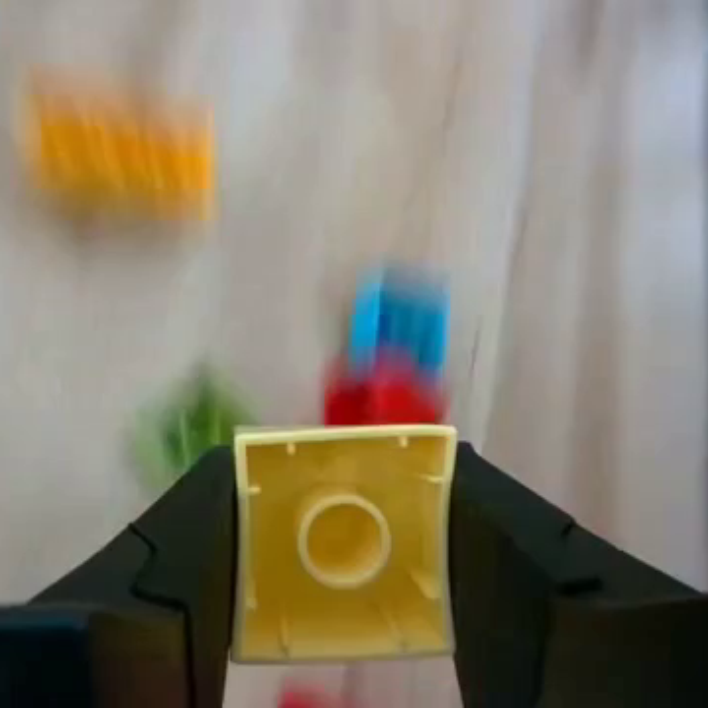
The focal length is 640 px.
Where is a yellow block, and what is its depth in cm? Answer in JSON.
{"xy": [343, 567], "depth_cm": 9.2}
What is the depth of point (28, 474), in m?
0.200
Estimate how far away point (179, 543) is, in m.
0.071
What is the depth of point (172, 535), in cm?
7.3
